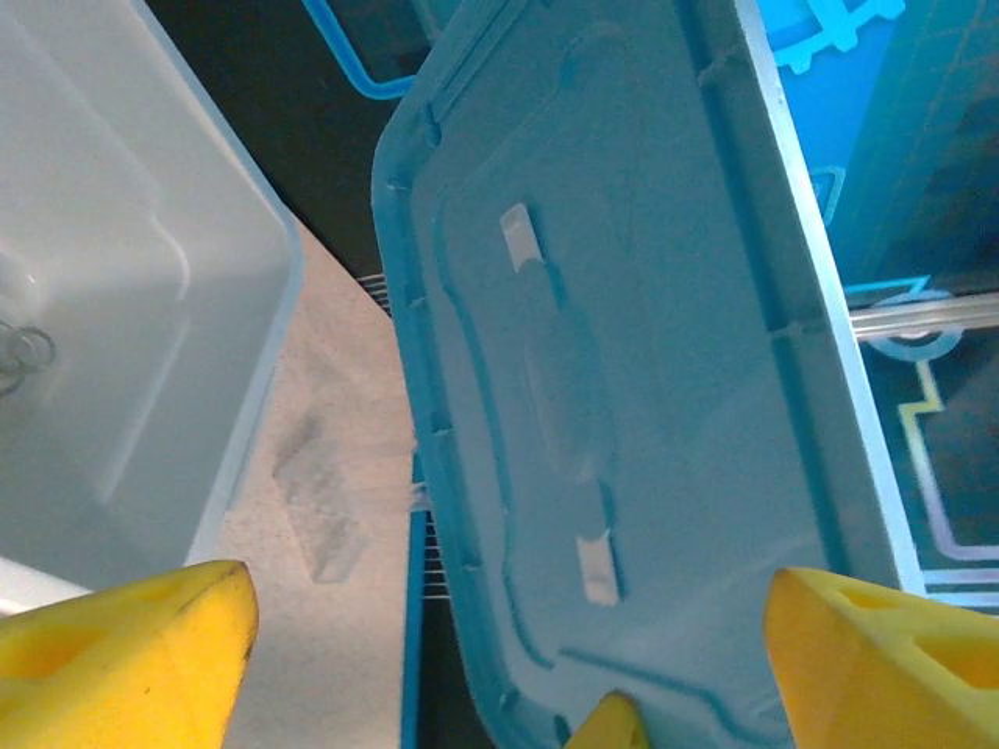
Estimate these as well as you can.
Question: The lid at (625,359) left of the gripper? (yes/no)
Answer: No.

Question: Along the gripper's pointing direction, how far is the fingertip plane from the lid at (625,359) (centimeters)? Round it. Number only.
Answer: 12

